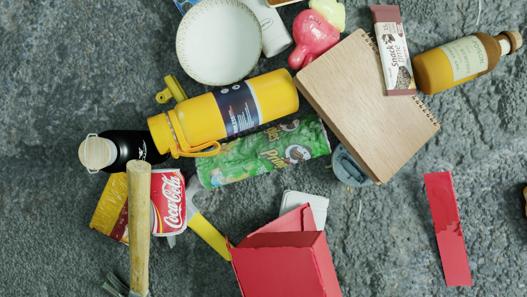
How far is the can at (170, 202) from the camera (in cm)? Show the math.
Opposite edges: (165, 169), (168, 236)
Actual span parallel to the image plane: about 11.0 cm
Apparent span = sqrt((168 - 165)^2 + (236 - 169)^2) = 67 px
Focal length: about 380 px
Depth = focal length * actual span / apparent span = 380 * 11.0 / 67 = 62.4 cm
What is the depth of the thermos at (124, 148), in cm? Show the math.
Opposite edges: (83, 165), (170, 153)
Actual span parallel to the image plane: about 13.3 cm
Apparent span = sqrt((170 - 83)^2 + (165 - 153)^2) = 88 px
Depth = focal length * actual span / apparent span = 380 * 13.3 / 88 = 57.4 cm
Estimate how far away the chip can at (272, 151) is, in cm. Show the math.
Opposite edges: (196, 170), (326, 132)
Actual span parallel to the image plane: about 22.7 cm
Apparent span = sqrt((326 - 196)^2 + (170 - 132)^2) = 135 px
Depth = focal length * actual span / apparent span = 380 * 22.7 / 135 = 63.9 cm
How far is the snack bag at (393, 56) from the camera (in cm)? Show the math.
Opposite edges: (384, 5), (402, 95)
Actual span parallel to the image plane: about 14.9 cm
Apparent span = sqrt((402 - 384)^2 + (95 - 5)^2) = 92 px
Depth = focal length * actual span / apparent span = 380 * 14.9 / 92 = 61.5 cm
